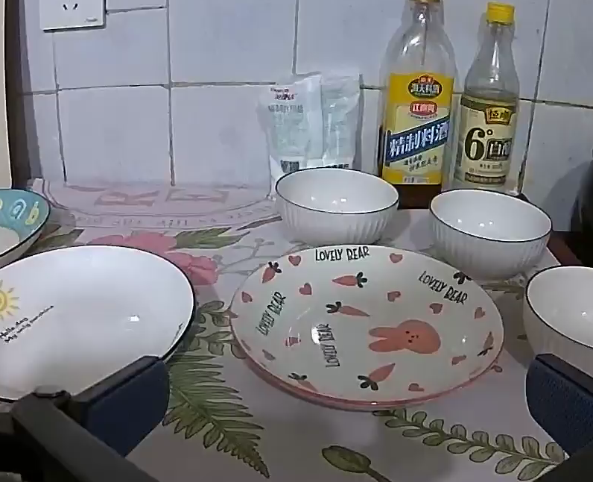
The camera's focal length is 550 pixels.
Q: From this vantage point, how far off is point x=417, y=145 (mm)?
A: approximately 615 millimeters
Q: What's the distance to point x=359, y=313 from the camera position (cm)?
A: approximately 44.7 centimeters
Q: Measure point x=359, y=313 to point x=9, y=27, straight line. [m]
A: approximately 0.538 meters
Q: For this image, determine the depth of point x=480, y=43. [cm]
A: approximately 61.9 centimeters
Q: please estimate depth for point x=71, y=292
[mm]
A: approximately 455 millimeters
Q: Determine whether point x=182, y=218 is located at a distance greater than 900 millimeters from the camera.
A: no
